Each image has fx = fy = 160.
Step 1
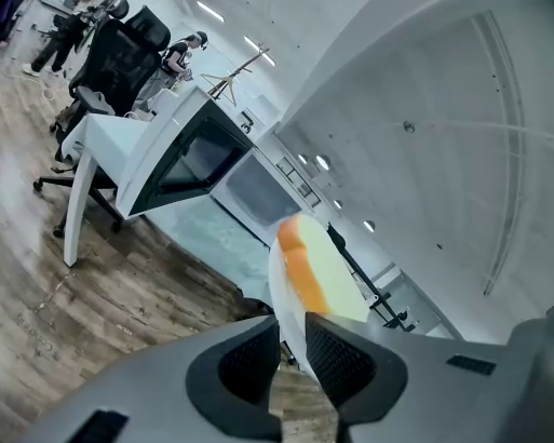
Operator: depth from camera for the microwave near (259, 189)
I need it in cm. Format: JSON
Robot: {"value_cm": 59.2}
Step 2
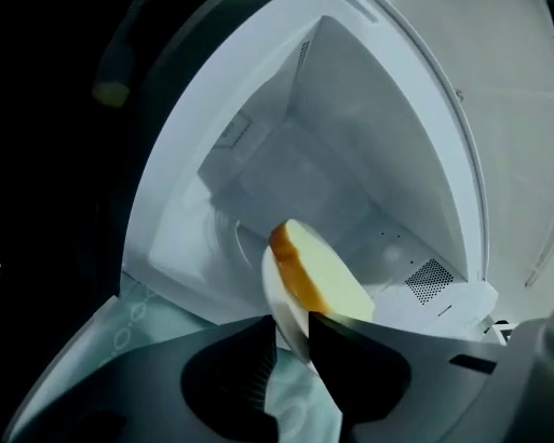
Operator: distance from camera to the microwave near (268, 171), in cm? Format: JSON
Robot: {"value_cm": 32.7}
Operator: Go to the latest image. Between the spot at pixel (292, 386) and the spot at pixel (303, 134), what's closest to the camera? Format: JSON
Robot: {"value": "spot at pixel (292, 386)"}
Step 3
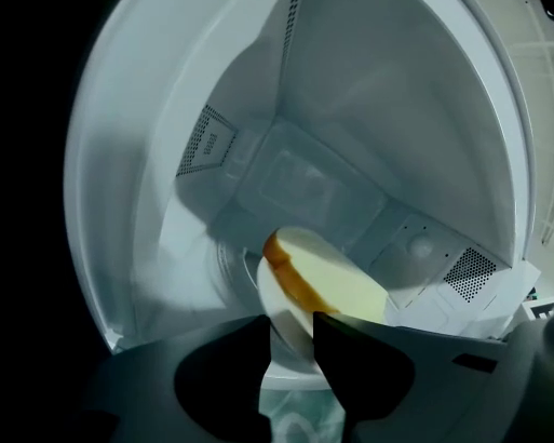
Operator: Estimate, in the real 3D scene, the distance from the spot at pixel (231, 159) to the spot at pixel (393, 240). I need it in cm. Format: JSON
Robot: {"value_cm": 30.4}
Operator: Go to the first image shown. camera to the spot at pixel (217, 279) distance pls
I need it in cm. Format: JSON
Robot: {"value_cm": 132.9}
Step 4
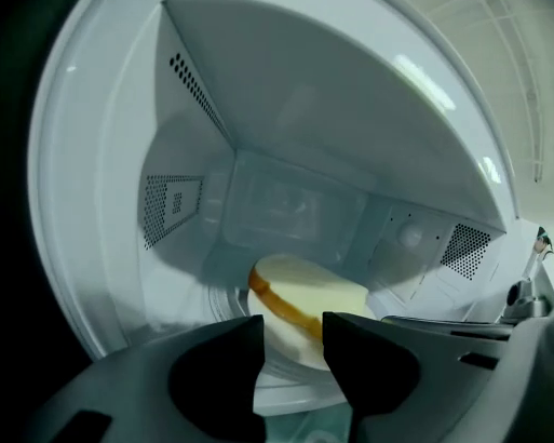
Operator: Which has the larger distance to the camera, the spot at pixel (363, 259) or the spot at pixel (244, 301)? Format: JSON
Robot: {"value": "spot at pixel (363, 259)"}
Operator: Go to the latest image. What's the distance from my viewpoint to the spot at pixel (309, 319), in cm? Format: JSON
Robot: {"value_cm": 13.2}
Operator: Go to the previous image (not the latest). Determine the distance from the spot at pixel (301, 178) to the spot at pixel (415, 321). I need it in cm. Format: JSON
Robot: {"value_cm": 29.2}
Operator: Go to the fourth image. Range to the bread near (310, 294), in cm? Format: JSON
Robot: {"value_cm": 15.1}
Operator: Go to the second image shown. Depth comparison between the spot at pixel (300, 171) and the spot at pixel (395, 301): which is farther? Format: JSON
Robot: {"value": "spot at pixel (300, 171)"}
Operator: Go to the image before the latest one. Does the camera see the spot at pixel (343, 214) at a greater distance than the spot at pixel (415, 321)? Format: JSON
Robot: {"value": true}
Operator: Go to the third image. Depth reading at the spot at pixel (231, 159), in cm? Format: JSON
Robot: {"value_cm": 23.1}
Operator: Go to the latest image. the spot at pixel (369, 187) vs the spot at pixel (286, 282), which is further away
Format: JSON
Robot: {"value": "spot at pixel (369, 187)"}
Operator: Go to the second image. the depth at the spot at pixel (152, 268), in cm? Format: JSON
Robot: {"value_cm": 10.9}
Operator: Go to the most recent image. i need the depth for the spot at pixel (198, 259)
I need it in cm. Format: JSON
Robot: {"value_cm": 20.0}
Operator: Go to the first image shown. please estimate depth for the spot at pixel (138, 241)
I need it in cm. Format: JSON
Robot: {"value_cm": 95.9}
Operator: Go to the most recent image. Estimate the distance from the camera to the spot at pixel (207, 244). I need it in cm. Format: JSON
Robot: {"value_cm": 24.5}
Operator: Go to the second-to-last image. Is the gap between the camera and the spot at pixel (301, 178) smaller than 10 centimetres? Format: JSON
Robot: {"value": false}
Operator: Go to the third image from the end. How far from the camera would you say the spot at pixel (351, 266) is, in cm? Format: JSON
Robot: {"value_cm": 30.1}
